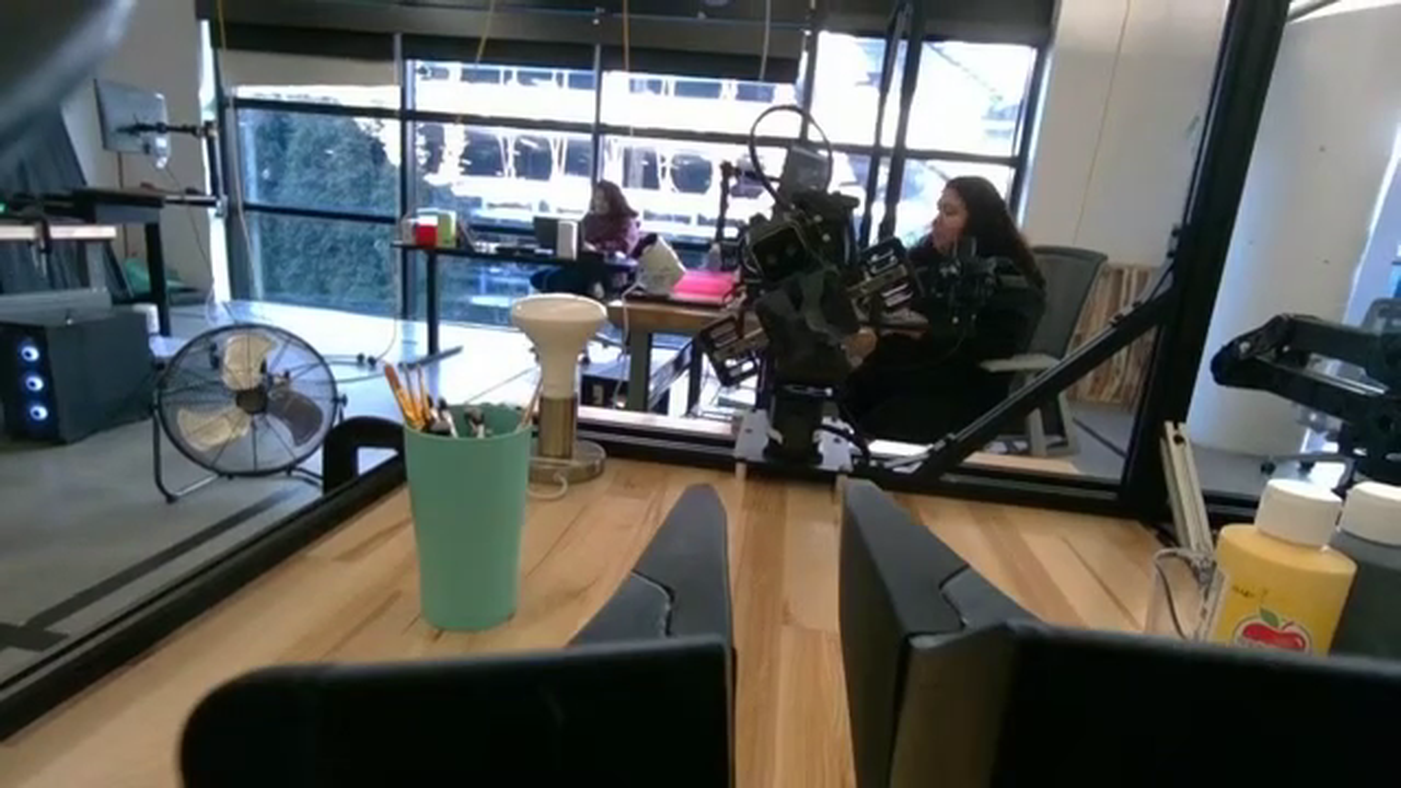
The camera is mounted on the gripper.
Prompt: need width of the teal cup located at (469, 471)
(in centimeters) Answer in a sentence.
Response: A gripper closing on the teal cup located at (469, 471) needs an opening of about 6.5 centimeters.

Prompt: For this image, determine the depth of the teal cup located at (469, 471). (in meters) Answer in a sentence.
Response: The teal cup located at (469, 471) lies at roughly 0.417 meters from the camera.

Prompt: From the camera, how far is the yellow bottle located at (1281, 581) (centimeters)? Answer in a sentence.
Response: Along the camera's viewing axis, the yellow bottle located at (1281, 581) is 30.9 centimeters out.

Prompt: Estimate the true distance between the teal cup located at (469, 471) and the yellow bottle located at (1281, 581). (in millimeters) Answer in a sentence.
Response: The estimated distance from the yellow bottle located at (1281, 581) to the teal cup located at (469, 471) is 409 millimeters.

